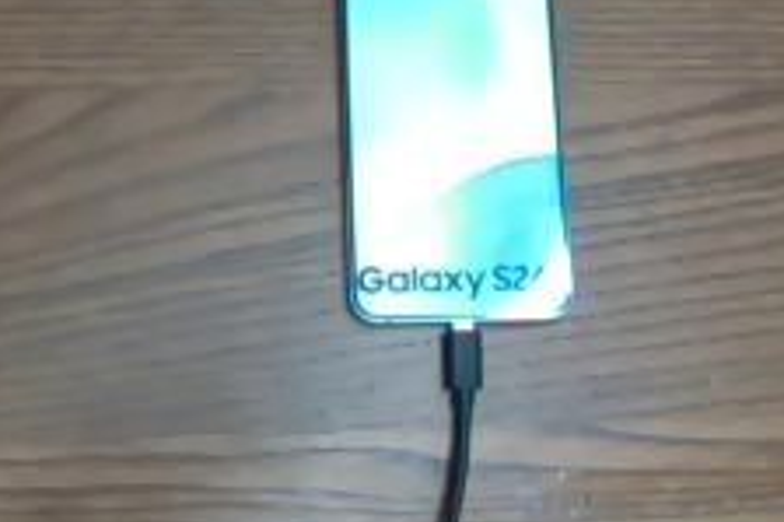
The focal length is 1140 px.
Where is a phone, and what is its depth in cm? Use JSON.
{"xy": [456, 194], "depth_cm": 38.8}
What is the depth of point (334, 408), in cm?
37.7
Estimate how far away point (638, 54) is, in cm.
41.6
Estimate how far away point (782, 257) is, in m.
0.41
